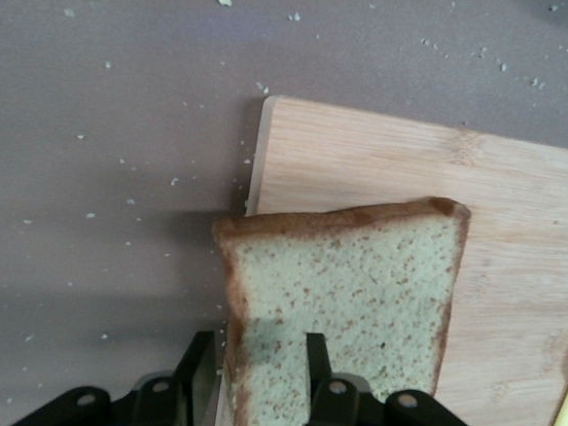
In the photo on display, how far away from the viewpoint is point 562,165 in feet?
0.691

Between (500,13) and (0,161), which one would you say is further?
(500,13)

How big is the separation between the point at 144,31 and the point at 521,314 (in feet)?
0.822

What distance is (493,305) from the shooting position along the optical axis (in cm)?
22.8

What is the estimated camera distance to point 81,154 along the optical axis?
0.514ft

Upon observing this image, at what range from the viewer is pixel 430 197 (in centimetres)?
19.3

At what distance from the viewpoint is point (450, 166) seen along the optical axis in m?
0.191

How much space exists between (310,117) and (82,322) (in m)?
0.134

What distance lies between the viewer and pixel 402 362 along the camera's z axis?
195 mm

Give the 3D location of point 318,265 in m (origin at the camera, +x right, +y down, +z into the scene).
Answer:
(0.014, 0.022, 0.166)

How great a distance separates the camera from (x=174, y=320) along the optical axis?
0.189 m

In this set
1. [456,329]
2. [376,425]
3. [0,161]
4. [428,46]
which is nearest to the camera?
[376,425]

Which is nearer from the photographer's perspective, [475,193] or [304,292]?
[304,292]

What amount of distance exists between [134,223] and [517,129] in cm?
20.2

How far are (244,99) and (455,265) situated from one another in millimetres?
123

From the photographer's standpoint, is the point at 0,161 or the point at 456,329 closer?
the point at 0,161

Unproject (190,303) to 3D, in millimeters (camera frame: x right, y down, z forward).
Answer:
(-44, 43, 189)

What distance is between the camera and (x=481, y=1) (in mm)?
186

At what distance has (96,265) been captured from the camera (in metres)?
0.171

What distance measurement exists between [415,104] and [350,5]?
5.6cm

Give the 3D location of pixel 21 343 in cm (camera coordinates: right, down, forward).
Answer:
(-11.3, 5.6, 17.1)

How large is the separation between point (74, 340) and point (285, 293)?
9.8 centimetres

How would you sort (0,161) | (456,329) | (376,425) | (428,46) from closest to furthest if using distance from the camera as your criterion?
(376,425) → (0,161) → (428,46) → (456,329)
